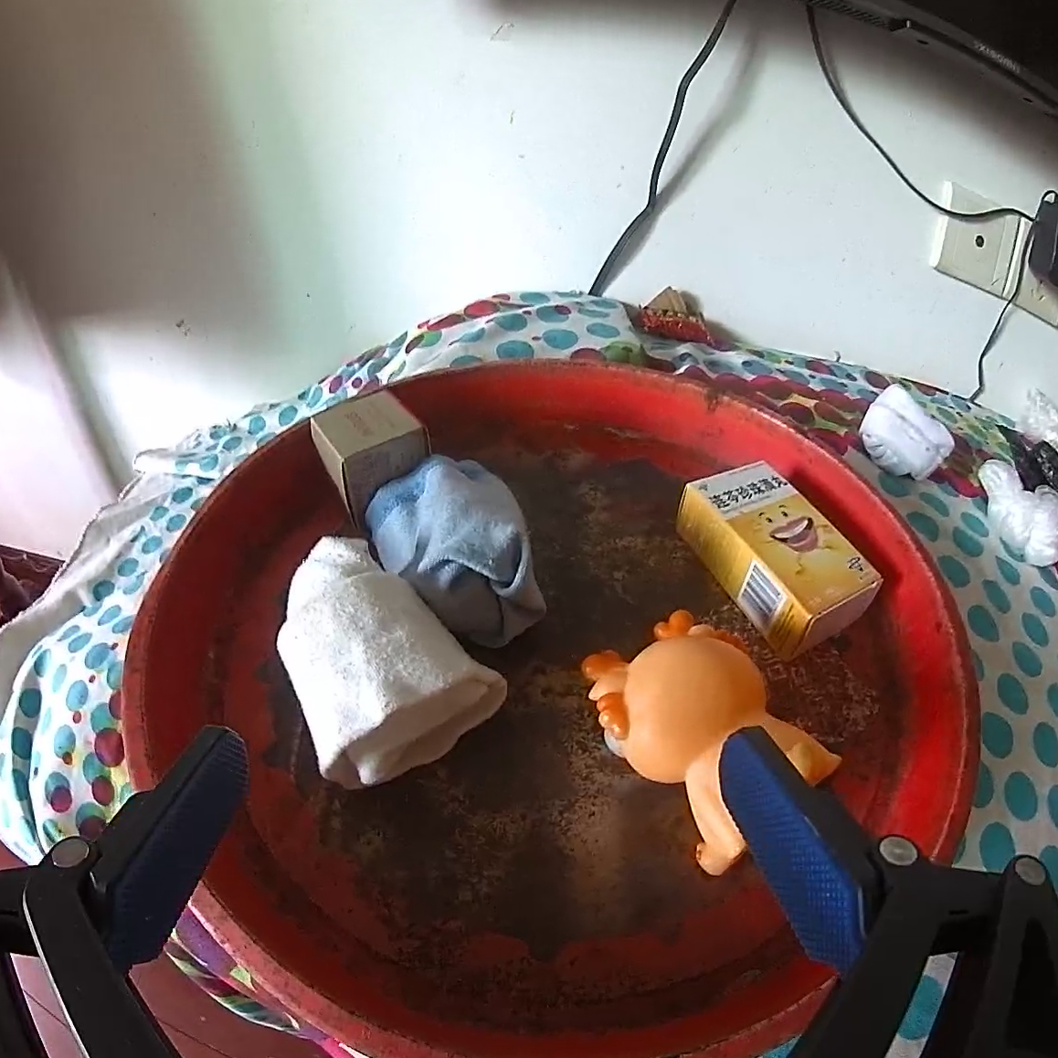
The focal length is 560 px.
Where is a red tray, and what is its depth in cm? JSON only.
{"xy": [508, 920], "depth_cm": 14.6}
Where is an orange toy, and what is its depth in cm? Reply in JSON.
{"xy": [670, 705], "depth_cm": 15.3}
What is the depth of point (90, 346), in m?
0.57
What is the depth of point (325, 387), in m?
0.52
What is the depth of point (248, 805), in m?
0.17
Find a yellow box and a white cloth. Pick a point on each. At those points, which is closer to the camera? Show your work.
Yellow box: at (797, 577), depth ≈ 19.7 cm
White cloth: at (386, 689), depth ≈ 15.3 cm
Comparison: 15.3 < 19.7
Closer to the camera: white cloth
